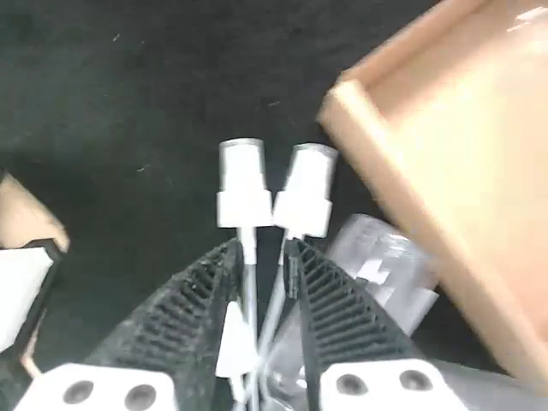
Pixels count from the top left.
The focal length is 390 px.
depth from camera for the point at (278, 299)
Roughly is fine. Spell it out.
=> One hundred ninety-five millimetres.
What's the z-distance of the point at (474, 247) from the camera? Roughly is fine. Spell it out.
=> One hundred ninety-seven millimetres.
Between the point at (192, 304) and the point at (254, 149), which is at greater depth?
=> The point at (254, 149).
what is distance of the point at (305, 102) to the camera
Roughly is fine. Spell it out.
=> One hundred ninety-four millimetres.
